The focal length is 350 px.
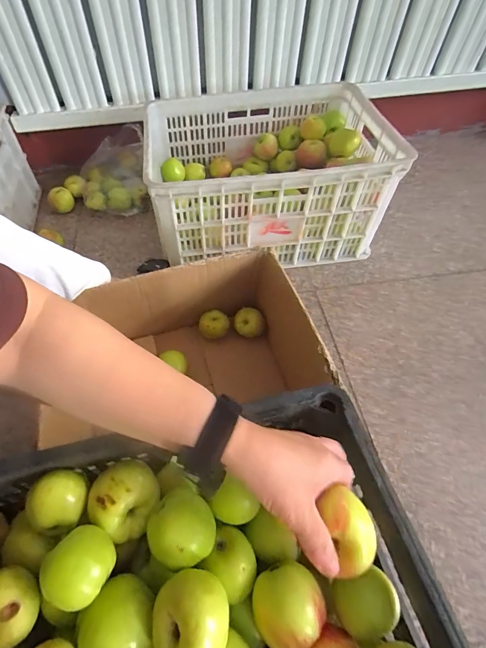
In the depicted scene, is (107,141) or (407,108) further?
(407,108)

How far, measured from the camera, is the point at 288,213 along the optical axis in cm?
76.9

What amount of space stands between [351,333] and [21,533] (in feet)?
2.234

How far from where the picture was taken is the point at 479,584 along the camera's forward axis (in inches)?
23.74

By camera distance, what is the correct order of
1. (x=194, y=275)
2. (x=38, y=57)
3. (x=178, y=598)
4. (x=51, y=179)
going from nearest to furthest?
(x=178, y=598), (x=194, y=275), (x=38, y=57), (x=51, y=179)

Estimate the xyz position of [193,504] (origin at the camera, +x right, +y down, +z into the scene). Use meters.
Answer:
(-0.052, 0.173, 0.363)

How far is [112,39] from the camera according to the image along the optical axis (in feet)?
2.876

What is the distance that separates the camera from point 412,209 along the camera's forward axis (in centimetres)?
107.7

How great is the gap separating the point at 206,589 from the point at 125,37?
1.202 metres

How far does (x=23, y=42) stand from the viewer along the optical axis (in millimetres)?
812

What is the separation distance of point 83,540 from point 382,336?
2.241 ft

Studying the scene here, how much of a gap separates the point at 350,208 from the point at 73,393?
28.17 inches

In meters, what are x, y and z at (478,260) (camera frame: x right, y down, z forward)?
(0.585, -0.171, 0.951)

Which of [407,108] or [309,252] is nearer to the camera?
[309,252]

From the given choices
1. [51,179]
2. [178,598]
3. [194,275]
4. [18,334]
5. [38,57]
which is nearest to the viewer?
[18,334]

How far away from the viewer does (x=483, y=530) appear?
2.100ft

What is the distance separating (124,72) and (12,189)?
479mm

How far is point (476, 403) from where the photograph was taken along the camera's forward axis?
2.454 feet

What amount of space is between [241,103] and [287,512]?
1.017m

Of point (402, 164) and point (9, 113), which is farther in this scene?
point (9, 113)

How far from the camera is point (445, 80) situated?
103.9 centimetres

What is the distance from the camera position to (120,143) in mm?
1025

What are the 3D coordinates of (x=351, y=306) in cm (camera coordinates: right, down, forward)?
(24.7, -4.9, 86.2)
